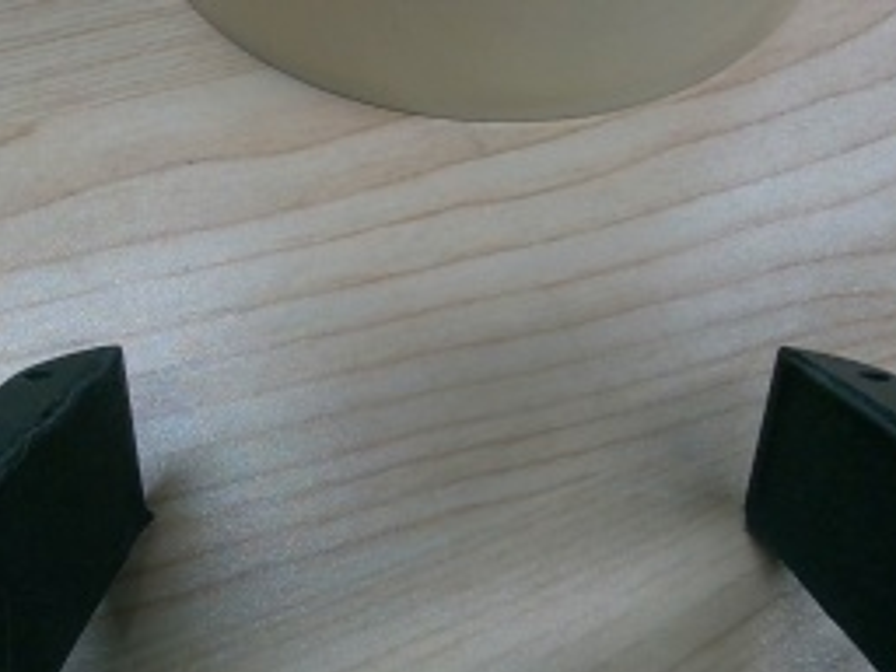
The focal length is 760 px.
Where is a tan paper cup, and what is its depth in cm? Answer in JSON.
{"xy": [477, 61], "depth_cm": 11.8}
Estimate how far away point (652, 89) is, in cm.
12.8
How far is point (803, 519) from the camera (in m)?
0.082
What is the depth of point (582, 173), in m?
0.124
